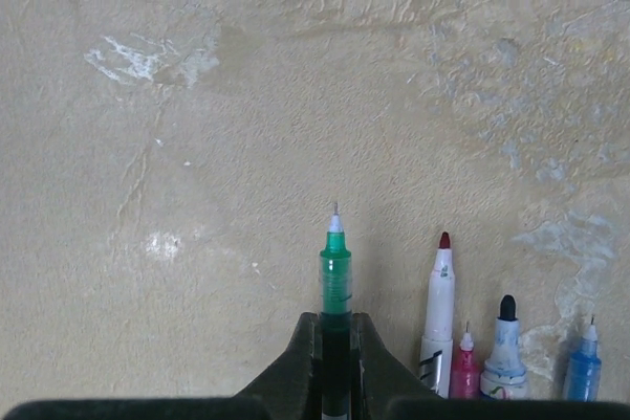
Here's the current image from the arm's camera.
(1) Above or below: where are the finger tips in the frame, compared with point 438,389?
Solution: above
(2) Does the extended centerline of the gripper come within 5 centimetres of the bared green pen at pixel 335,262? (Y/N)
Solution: Y
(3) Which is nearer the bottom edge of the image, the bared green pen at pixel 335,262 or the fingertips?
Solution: the fingertips
